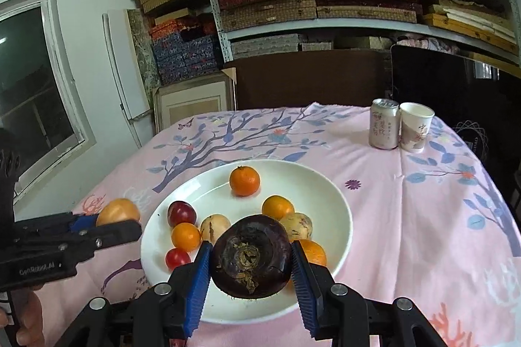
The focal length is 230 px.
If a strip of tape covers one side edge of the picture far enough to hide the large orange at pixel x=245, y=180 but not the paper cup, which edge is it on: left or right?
left
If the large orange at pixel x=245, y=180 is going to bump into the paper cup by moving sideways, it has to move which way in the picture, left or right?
right
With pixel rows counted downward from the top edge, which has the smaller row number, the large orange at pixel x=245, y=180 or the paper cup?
the paper cup
